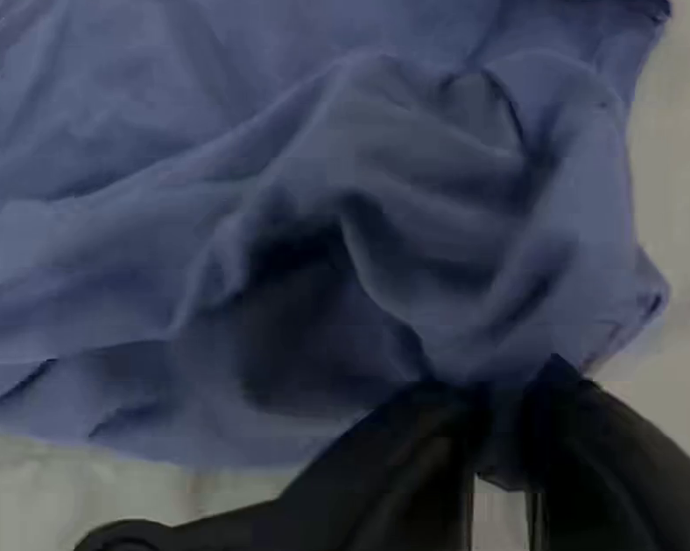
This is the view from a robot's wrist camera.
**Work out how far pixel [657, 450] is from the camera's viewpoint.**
6.6 cm

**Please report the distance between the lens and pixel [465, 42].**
14.1 cm

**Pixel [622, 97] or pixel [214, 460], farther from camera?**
Pixel [214, 460]

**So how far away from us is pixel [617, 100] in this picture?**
12.0 cm

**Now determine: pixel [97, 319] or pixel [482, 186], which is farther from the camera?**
Pixel [97, 319]

